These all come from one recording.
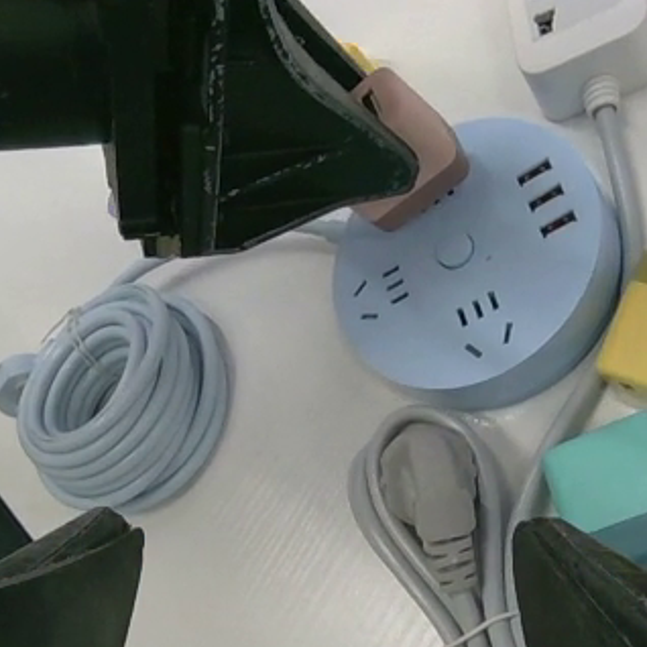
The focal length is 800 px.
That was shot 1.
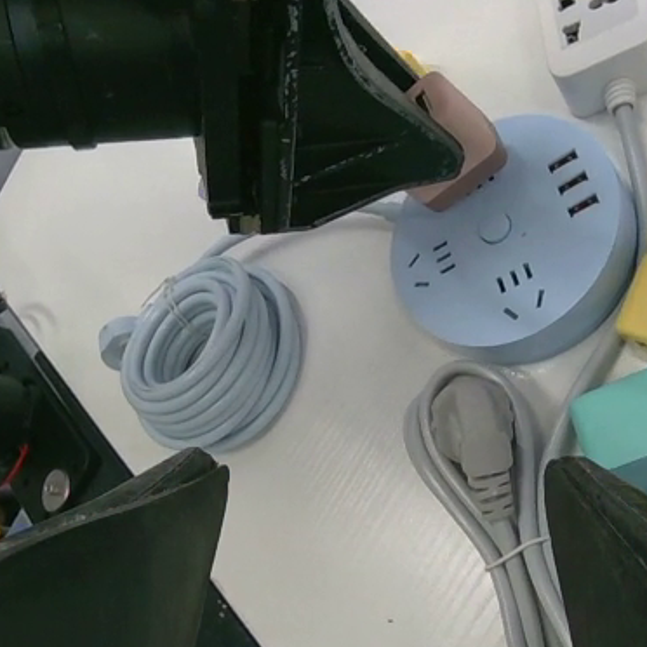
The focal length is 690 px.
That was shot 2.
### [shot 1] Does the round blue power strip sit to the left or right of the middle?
right

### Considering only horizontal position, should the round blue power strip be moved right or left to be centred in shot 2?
left

